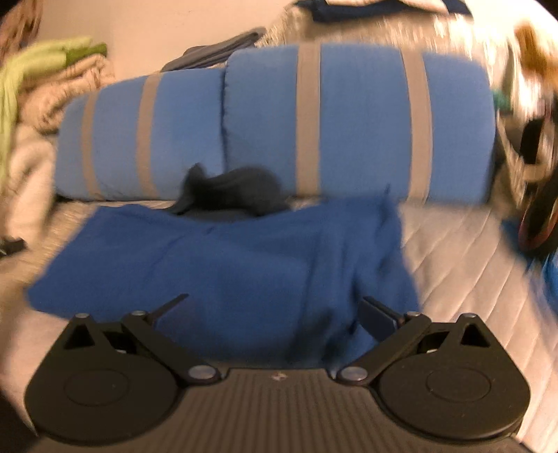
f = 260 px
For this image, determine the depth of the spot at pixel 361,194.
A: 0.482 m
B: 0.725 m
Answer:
A
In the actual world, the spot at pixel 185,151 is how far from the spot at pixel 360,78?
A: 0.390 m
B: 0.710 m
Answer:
A
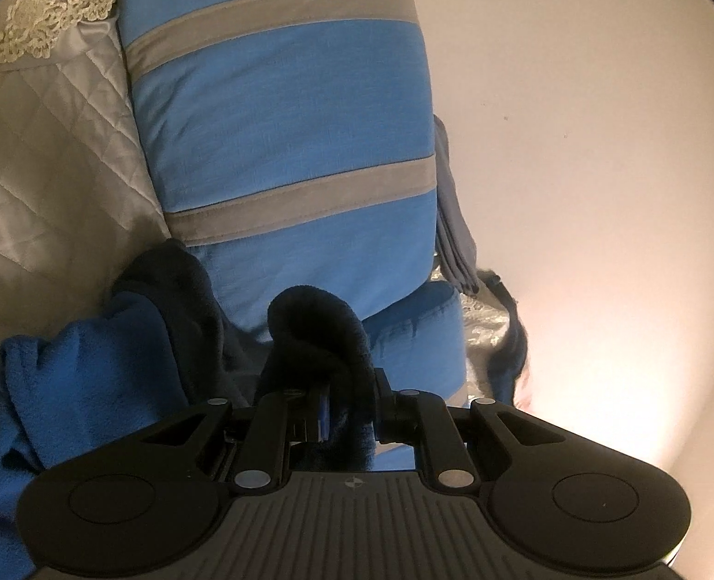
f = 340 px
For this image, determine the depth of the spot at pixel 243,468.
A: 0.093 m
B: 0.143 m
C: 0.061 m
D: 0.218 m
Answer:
C
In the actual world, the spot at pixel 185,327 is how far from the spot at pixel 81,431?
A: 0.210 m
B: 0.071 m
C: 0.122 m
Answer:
C
